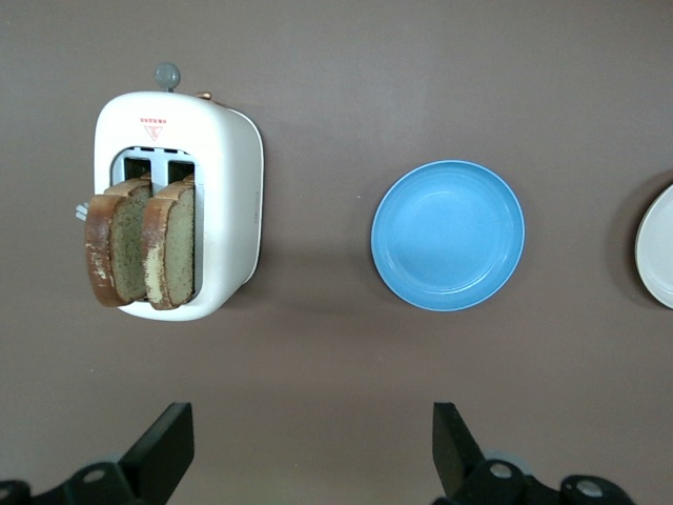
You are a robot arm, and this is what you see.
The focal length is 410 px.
The planar move that aligns the end effector with the slice near (113, 226) is 172 millimetres to the left and 72 millimetres up.
The sideways correction needed to align the end effector with the blue plate near (447, 230) is 153 millimetres to the right.
For the fingers to point right at the blue plate near (447, 230), the wrist-cam view says move up.
The depth of the slice near (113, 226) is 324 millimetres.
